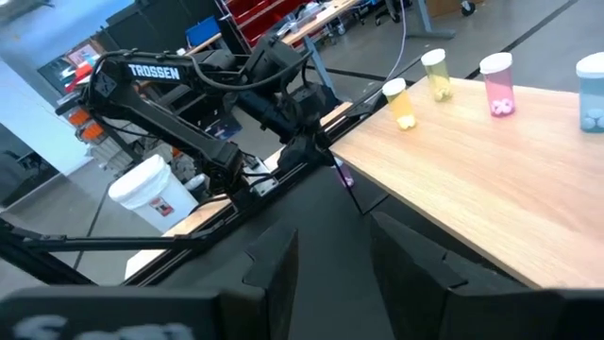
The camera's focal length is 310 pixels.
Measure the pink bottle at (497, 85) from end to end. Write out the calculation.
Physical size ≈ 6.6 cm
Opposite edges: (495, 54), (499, 116)
Apparent size = √((499 − 495)² + (116 − 54)²) = 62 px
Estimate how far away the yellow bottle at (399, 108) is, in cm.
38.2
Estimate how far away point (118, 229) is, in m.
2.92
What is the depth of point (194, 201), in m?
2.50
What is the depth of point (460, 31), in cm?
288.1
